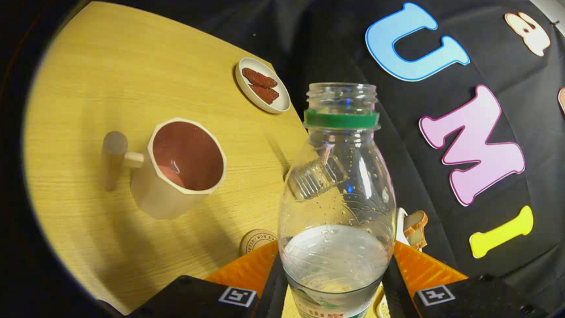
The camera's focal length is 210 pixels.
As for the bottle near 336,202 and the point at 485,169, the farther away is the point at 485,169.
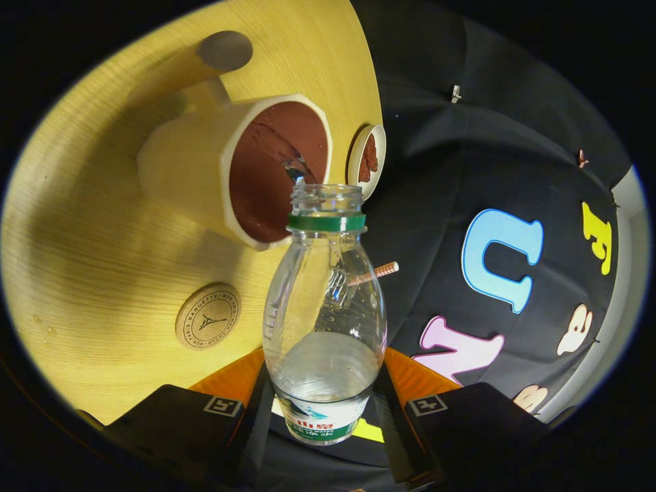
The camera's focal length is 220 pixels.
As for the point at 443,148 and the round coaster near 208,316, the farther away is the point at 443,148.
